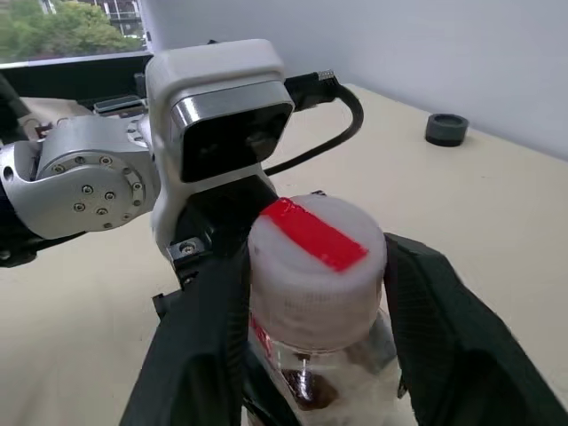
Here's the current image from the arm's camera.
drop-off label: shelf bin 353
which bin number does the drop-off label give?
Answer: bin 353
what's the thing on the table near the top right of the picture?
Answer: it looks like a roll of dark tape.
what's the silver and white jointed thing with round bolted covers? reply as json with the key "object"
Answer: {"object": "robot arm"}
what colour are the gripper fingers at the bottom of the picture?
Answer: the gripper fingers are black.
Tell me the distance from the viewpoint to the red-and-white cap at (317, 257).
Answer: 9.4 centimetres
